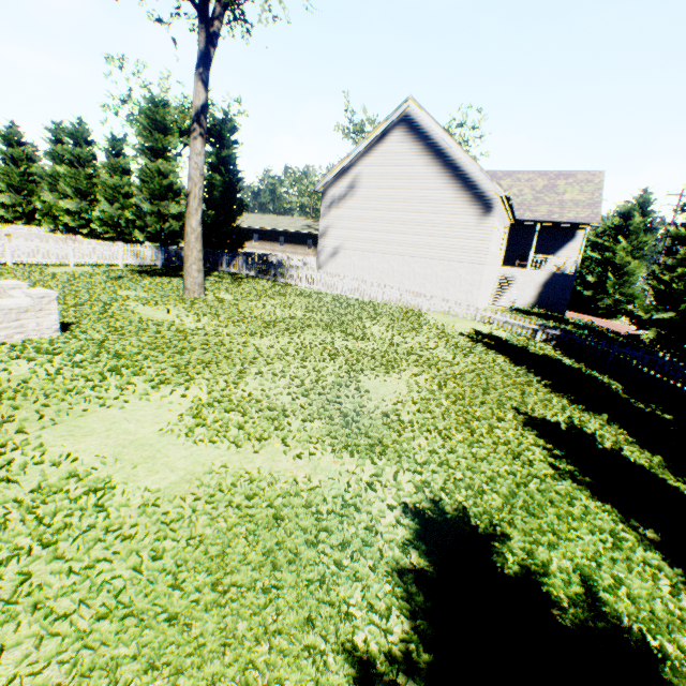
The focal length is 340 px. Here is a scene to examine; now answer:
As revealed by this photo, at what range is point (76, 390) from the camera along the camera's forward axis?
554 cm

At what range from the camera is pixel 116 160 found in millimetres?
33094

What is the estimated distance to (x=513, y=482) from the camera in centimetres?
531

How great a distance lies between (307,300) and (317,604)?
14.2 m

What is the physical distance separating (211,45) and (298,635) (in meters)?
16.9

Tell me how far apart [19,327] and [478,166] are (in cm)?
1813

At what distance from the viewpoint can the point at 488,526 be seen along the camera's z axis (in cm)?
441

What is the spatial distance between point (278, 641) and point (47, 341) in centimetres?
771

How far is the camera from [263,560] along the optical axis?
330 centimetres

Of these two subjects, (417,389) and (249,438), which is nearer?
(249,438)

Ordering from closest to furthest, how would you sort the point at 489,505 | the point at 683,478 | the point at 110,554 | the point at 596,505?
the point at 110,554
the point at 489,505
the point at 596,505
the point at 683,478

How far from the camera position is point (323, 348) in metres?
9.35

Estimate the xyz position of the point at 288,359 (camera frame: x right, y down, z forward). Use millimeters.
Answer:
(-1286, 395, 8148)

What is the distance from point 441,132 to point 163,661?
20.3 m

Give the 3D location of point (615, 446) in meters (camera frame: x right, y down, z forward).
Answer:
(5.69, 2.16, 7.15)

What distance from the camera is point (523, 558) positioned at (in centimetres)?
402

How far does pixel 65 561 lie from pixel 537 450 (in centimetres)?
702

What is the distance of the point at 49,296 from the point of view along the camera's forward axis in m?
7.43

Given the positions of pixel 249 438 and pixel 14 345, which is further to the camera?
pixel 14 345

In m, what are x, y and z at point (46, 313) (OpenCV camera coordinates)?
(-6.44, -0.64, 7.45)

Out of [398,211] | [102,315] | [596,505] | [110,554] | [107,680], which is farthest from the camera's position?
[398,211]

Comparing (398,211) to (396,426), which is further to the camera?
(398,211)

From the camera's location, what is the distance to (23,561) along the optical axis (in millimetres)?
2916
